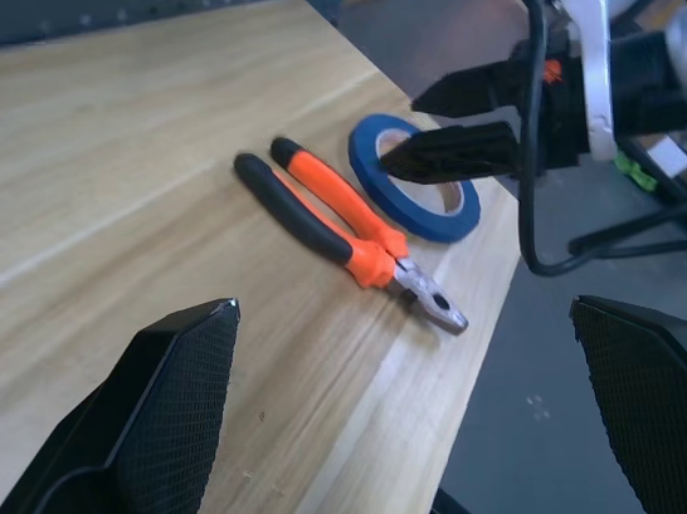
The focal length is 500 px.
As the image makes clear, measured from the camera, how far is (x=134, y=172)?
0.24 meters

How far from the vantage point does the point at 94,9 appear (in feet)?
0.92

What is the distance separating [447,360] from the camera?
0.28 m

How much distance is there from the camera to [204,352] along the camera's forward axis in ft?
0.28

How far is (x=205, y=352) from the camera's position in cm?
8.6

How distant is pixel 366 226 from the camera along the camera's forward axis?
0.29m

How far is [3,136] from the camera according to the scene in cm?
22.1

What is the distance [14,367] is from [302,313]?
4.68 inches

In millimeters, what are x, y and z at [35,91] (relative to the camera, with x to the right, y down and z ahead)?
(-146, -79, 244)

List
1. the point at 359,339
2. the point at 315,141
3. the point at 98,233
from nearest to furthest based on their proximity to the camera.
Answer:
1. the point at 98,233
2. the point at 359,339
3. the point at 315,141

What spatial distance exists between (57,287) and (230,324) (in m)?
0.13

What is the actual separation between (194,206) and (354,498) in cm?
15.6

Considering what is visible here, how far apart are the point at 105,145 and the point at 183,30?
0.429 feet

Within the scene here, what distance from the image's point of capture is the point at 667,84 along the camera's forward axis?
0.692ft

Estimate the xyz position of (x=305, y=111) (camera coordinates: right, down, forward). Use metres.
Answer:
(-0.026, -0.102, 0.351)

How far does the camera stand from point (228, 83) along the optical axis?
32.5 centimetres

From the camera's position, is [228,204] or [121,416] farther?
[228,204]

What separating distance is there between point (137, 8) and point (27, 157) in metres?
0.14

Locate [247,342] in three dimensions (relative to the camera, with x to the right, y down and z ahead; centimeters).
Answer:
(-4.2, 3.8, 22.2)

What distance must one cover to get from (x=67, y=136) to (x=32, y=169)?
0.088 feet

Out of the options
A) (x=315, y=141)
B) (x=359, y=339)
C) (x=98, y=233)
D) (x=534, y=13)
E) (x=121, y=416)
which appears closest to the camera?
(x=121, y=416)

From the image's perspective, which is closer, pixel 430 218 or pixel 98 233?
pixel 98 233

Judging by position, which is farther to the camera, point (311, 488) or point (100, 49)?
point (100, 49)
